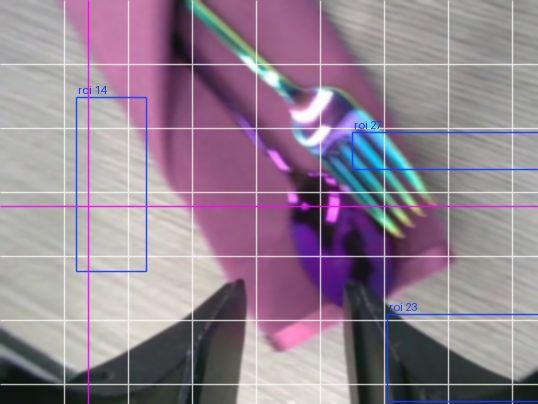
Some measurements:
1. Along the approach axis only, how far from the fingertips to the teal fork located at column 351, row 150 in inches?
about 1.9 inches
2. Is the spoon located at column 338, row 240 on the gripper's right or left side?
right
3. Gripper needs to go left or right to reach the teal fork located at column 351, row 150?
right
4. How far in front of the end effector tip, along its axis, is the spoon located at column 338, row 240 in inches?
about 1.1 inches
